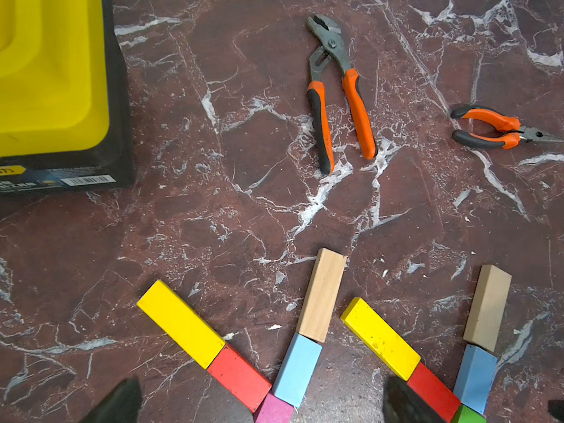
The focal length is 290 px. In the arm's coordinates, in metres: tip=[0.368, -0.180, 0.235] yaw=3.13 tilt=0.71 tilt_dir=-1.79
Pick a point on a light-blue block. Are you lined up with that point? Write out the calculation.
Light-blue block: at (299, 363)
Spot straight below the gripper: (223, 324)
Gap right in the image ≈ 0.077 m
Gap up in the image ≈ -0.035 m
Image right, in the arm's axes = (cos(yaw), sin(yaw)) = (cos(3.13), sin(3.13)) = (-1.000, 0.012)
Image up, in the arm's axes = (-sin(yaw), cos(yaw)) = (-0.012, -1.000)
Move = gap right * image right + gap up * image up = 0.077 * (-1.000, 0.012) + (-0.035) * (-0.012, -1.000) = (-0.077, 0.036) m
Goal = tip + move = (0.368, -0.180) + (-0.077, 0.036) = (0.291, -0.144) m
Distance to move = sqrt((-0.077)^2 + 0.036^2) = 0.085 m
Lined up (within 0.02 m)? 0.085 >= 0.02, so no
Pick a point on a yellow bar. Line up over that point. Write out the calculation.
Yellow bar: at (360, 317)
Spot straight below the gripper: (223, 324)
Gap right in the image ≈ 0.145 m
Gap up in the image ≈ 0.008 m
Image right, in the arm's axes = (cos(yaw), sin(yaw)) = (cos(3.13), sin(3.13)) = (-1.000, 0.012)
Image up, in the arm's axes = (-sin(yaw), cos(yaw)) = (-0.012, -1.000)
Move = gap right * image right + gap up * image up = 0.145 * (-1.000, 0.012) + 0.008 * (-0.012, -1.000) = (-0.145, -0.006) m
Goal = tip + move = (0.368, -0.180) + (-0.145, -0.006) = (0.223, -0.186) m
Distance to move = sqrt((-0.145)^2 + (-0.006)^2) = 0.145 m
Lined up before moving (within 0.02 m)? 0.145 >= 0.02, so no
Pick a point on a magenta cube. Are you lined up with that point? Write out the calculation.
Magenta cube: at (274, 414)
Spot straight below the gripper: (223, 324)
Gap right in the image ≈ 0.050 m
Gap up in the image ≈ -0.077 m
Image right, in the arm's axes = (cos(yaw), sin(yaw)) = (cos(3.13), sin(3.13)) = (-1.000, 0.012)
Image up, in the arm's axes = (-sin(yaw), cos(yaw)) = (-0.012, -1.000)
Move = gap right * image right + gap up * image up = 0.050 * (-1.000, 0.012) + (-0.077) * (-0.012, -1.000) = (-0.049, 0.078) m
Goal = tip + move = (0.368, -0.180) + (-0.049, 0.078) = (0.319, -0.102) m
Distance to move = sqrt((-0.049)^2 + 0.078^2) = 0.092 m
Lined up (within 0.02 m)? 0.092 >= 0.02, so no
